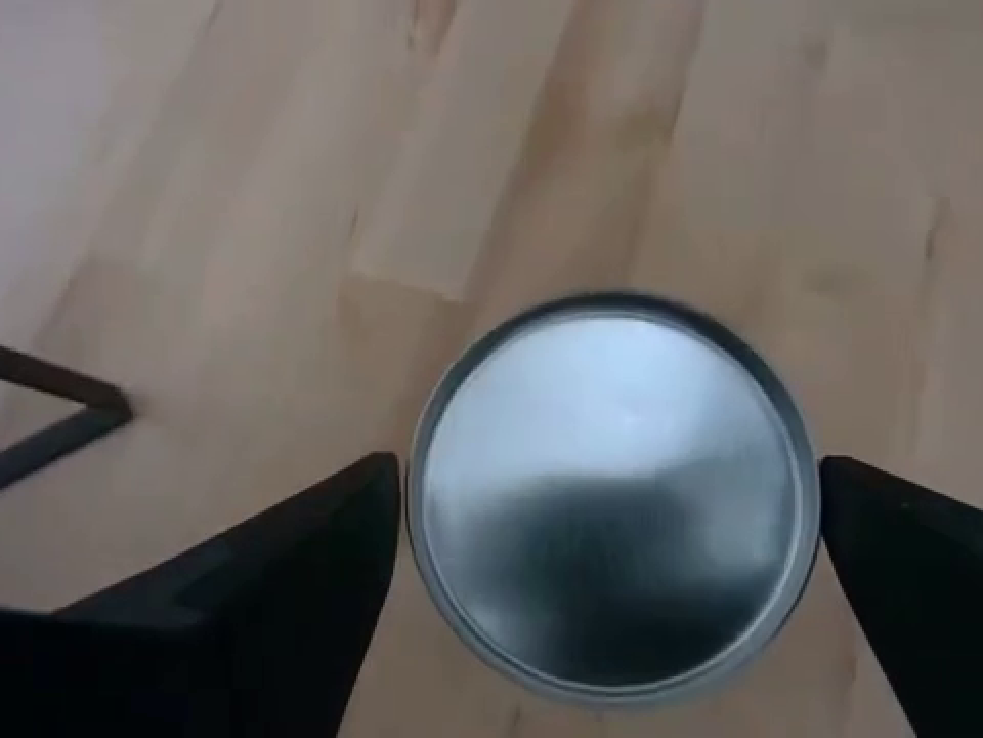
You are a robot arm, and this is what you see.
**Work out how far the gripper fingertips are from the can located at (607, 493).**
approx. 3 mm

